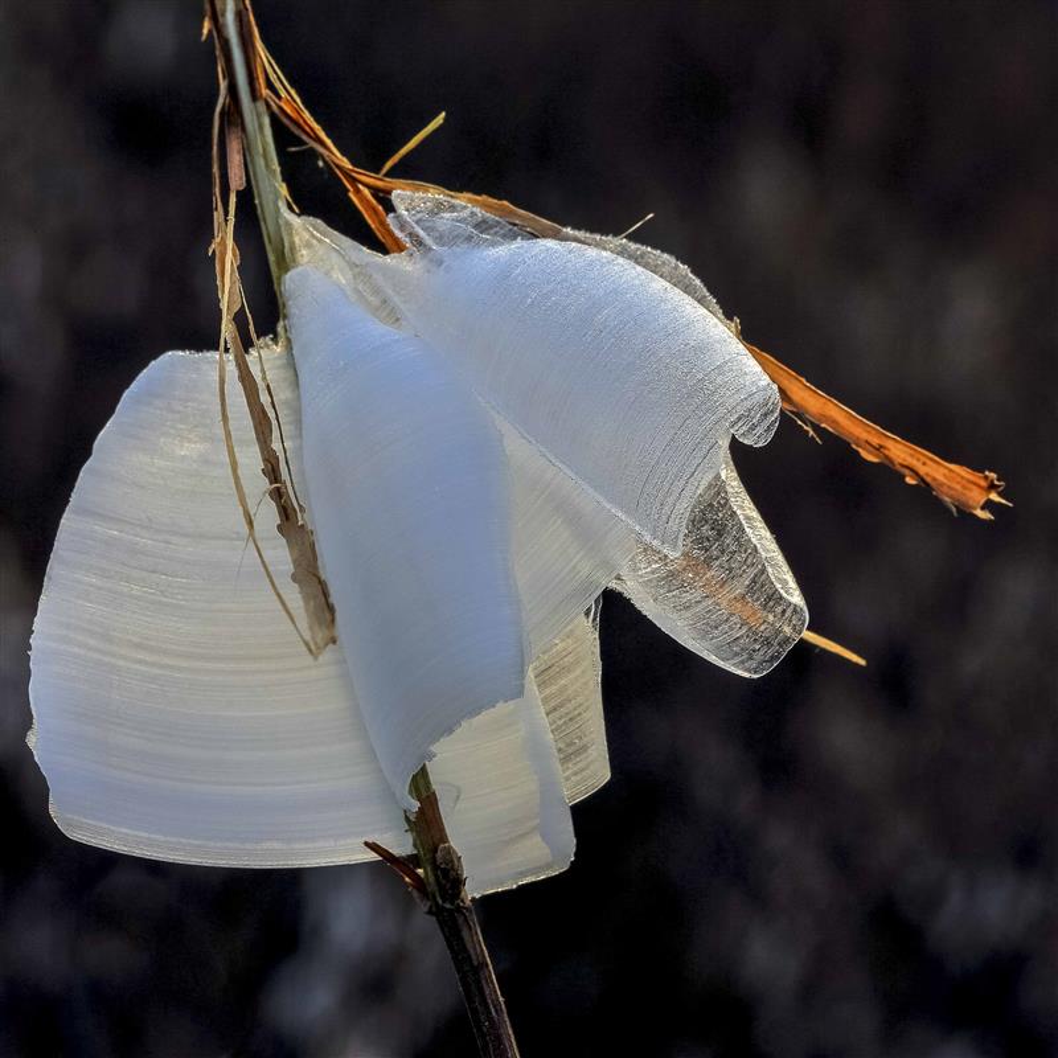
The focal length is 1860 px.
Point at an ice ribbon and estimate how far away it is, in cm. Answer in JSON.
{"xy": [422, 556], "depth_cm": 18.4}
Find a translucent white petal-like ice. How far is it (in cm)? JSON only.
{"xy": [241, 683], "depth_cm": 19.8}
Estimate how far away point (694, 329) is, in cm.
18.8
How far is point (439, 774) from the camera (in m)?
0.21
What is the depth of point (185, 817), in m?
0.20
